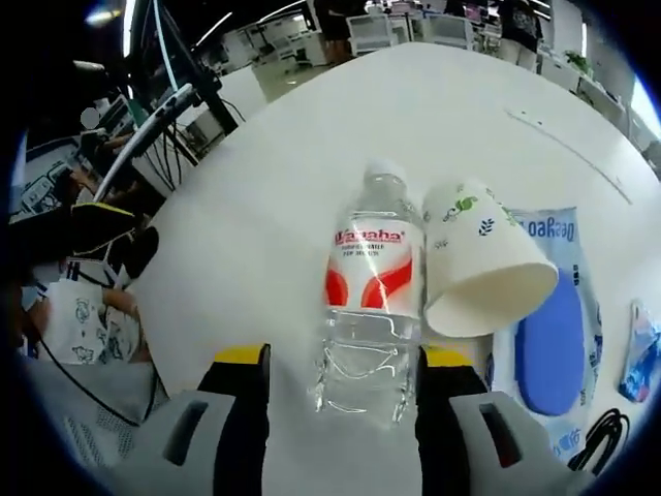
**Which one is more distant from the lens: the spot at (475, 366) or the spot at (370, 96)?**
spot at (370, 96)

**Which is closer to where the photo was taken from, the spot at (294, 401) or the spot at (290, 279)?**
spot at (294, 401)

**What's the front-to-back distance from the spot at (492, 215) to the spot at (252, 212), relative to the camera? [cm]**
13

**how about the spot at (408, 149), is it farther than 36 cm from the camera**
no

